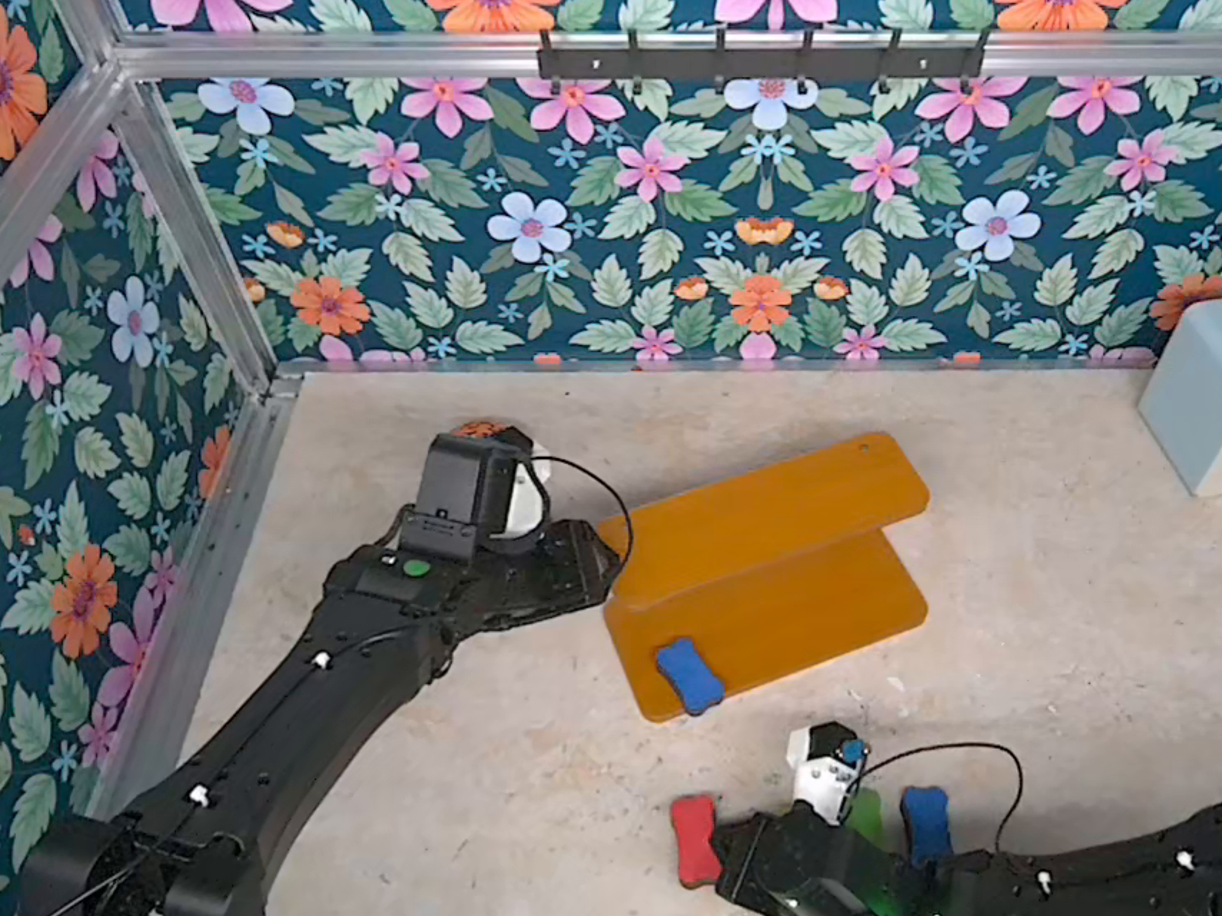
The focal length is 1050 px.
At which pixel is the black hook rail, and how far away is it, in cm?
(634, 62), 93.6 cm
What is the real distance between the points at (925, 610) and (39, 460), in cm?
80.5
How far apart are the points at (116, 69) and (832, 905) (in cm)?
92.0
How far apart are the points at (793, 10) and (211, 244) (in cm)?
65.3
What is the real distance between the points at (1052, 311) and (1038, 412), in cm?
12.3
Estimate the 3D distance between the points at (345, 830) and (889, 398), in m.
0.723
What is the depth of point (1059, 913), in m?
0.565
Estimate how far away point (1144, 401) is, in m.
1.176
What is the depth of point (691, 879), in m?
0.837
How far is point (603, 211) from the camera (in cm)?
110.9
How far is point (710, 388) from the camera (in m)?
1.215
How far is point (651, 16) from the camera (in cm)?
94.5
